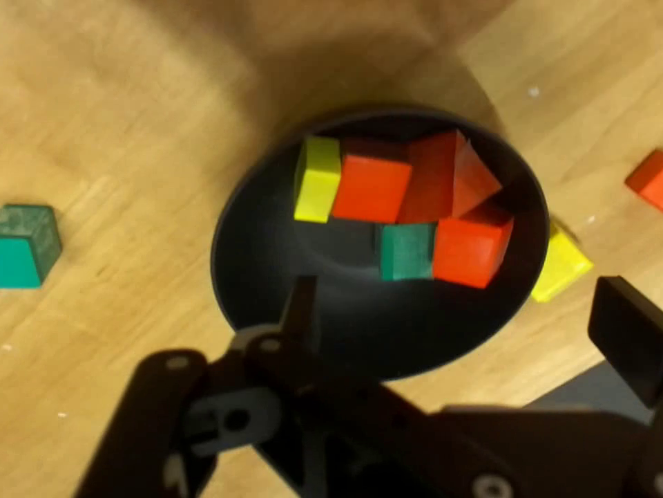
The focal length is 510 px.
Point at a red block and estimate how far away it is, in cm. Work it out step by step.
Position in the image: (472, 249)
Opposite edges: (434, 248), (503, 255)
Span in the image = sqrt((503 - 434)^2 + (255 - 248)^2) = 69 px
Physical span ≈ 3.8 cm
Distance from the camera = focal length * physical span / span in the image = 510 * 3.8 / 69 = 28.1 cm
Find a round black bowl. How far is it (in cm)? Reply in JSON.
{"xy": [257, 277], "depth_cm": 29.4}
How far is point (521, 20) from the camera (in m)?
0.259
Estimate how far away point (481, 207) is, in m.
0.272
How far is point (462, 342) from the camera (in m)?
0.298
